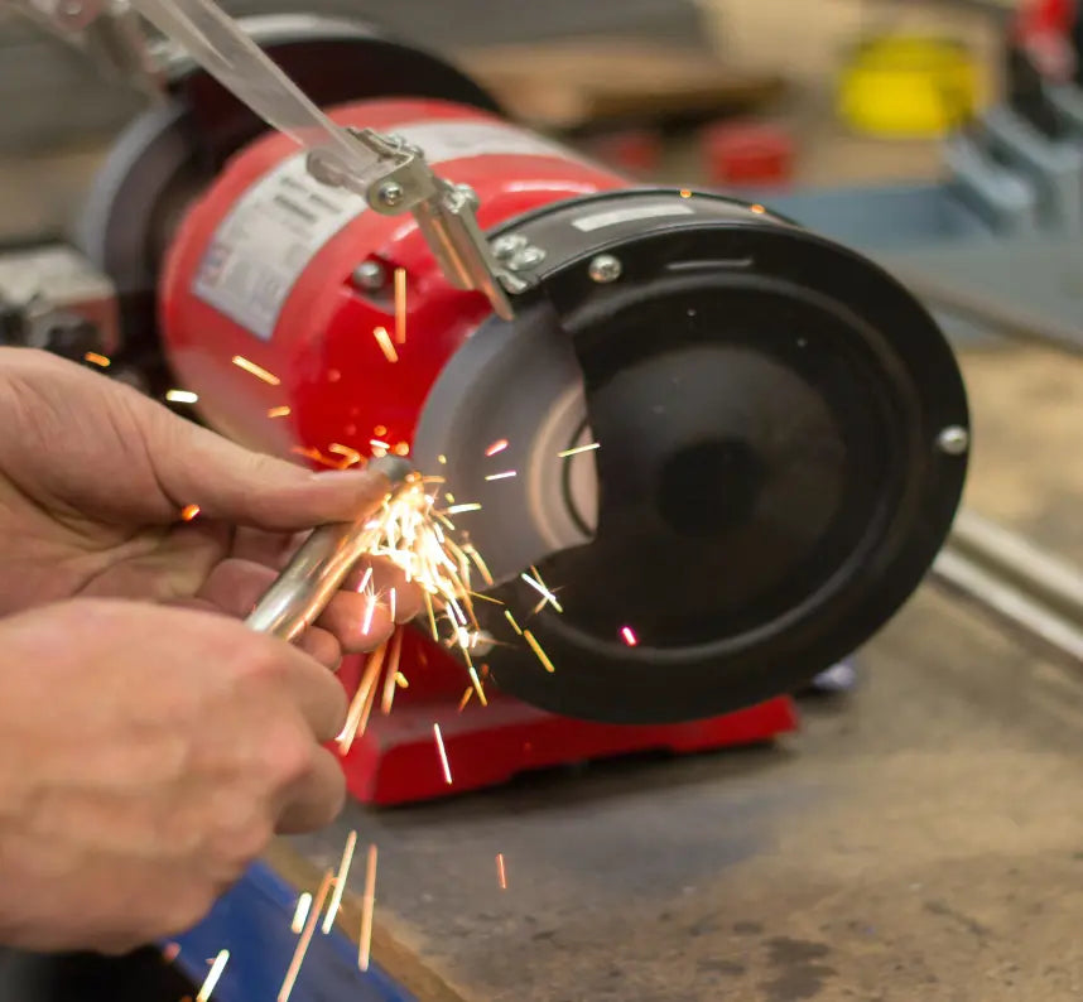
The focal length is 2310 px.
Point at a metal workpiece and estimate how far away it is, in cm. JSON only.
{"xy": [321, 567], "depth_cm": 68.3}
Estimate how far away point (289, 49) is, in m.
0.929
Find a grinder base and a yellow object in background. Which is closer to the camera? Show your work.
Grinder base: at (516, 741), depth ≈ 79.5 cm
Yellow object in background: at (908, 86), depth ≈ 181.7 cm
Compare the depths: 79.5 < 181.7
Closer to the camera: grinder base
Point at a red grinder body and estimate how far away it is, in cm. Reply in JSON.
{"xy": [312, 297], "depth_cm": 78.8}
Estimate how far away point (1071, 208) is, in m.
1.357
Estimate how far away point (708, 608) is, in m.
0.748
